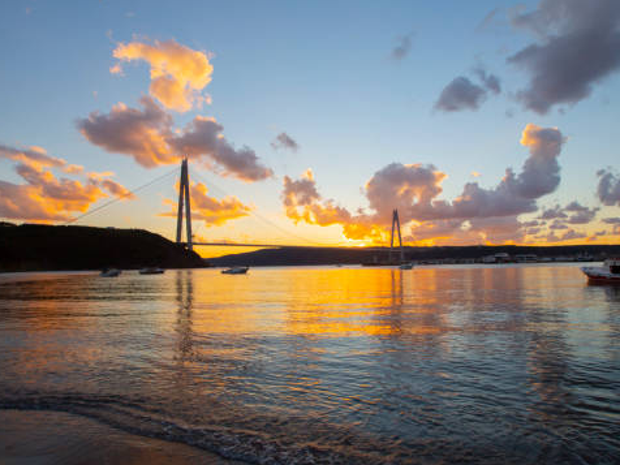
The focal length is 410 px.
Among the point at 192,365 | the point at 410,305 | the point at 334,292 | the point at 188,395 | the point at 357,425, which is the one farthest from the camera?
the point at 334,292

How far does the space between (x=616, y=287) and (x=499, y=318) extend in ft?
97.1

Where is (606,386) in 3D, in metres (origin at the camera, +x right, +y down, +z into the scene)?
(5.87, 3.06, 7.84)

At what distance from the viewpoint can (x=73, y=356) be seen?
11041mm

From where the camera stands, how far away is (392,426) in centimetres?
584

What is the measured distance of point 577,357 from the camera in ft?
34.0

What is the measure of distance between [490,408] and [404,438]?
6.72 feet

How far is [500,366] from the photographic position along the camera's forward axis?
31.0 feet

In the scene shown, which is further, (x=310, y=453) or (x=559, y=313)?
(x=559, y=313)

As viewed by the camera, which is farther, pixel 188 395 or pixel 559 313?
pixel 559 313

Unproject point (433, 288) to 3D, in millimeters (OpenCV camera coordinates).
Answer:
(12779, 5909, 41684)

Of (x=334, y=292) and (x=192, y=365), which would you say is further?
(x=334, y=292)

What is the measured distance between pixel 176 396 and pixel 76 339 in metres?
8.28

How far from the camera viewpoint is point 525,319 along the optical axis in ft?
57.5

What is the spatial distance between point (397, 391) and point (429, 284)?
43.9m

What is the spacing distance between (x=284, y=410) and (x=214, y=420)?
1127 mm

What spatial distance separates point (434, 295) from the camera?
3295 centimetres

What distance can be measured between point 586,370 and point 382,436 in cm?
642

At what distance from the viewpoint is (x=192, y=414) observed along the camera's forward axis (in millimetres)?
6461

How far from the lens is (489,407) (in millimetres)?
6639

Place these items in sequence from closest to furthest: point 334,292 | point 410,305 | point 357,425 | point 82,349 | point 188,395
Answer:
point 357,425 < point 188,395 < point 82,349 < point 410,305 < point 334,292

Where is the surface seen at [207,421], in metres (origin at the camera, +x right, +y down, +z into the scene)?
(-1.54, 2.89, 6.16)

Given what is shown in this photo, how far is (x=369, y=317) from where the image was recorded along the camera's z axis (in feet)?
63.9
